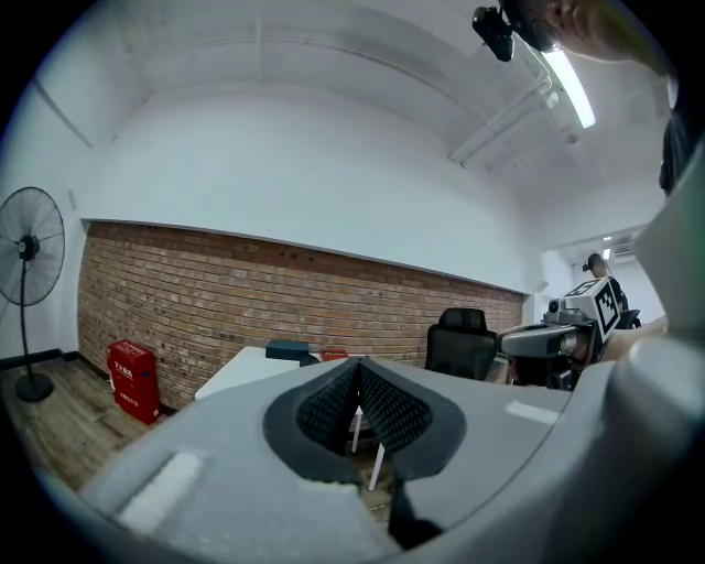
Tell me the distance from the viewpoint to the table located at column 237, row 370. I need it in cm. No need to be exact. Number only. 60
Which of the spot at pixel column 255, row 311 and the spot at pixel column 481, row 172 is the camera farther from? spot at pixel column 481, row 172
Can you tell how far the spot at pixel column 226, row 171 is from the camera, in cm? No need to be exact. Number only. 83
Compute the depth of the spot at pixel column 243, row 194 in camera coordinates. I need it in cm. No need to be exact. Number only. 86
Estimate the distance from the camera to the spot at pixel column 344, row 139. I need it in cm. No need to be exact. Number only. 109
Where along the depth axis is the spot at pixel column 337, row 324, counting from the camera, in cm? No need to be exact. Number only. 111
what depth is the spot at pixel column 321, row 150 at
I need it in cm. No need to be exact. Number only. 103
